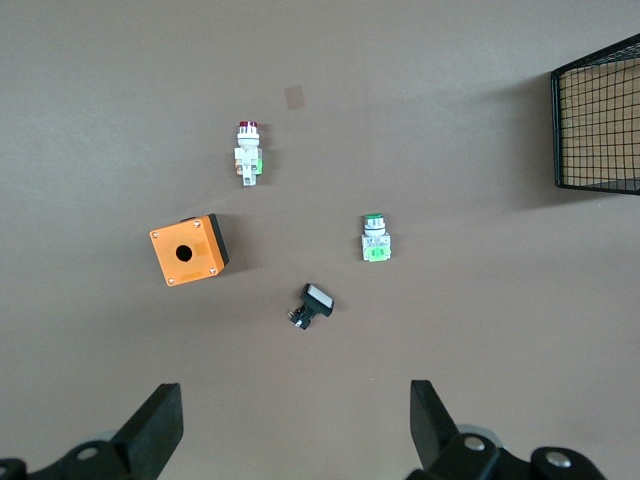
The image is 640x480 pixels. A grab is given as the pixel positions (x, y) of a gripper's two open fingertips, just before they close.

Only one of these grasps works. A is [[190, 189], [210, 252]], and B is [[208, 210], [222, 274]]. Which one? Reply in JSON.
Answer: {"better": "B", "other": "finger_hits_object"}

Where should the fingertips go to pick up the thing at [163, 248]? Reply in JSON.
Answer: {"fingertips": [[205, 210], [222, 274]]}

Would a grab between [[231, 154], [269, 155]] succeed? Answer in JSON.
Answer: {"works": true}

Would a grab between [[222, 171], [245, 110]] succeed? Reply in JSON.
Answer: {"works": false, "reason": "slips"}

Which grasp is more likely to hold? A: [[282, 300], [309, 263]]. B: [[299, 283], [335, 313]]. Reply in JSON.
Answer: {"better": "B", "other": "misses"}

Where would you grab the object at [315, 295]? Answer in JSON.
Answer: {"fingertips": [[308, 309], [327, 286]]}

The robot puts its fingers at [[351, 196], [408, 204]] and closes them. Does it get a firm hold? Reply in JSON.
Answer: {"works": false, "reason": "misses"}

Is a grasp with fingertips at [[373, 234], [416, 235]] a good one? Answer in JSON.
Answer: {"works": false, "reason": "finger_hits_object"}

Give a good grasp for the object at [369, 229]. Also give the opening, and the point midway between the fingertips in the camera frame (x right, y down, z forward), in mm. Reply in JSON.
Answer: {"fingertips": [[355, 237], [393, 235]], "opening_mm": 55, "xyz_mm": [73, -11, 553]}

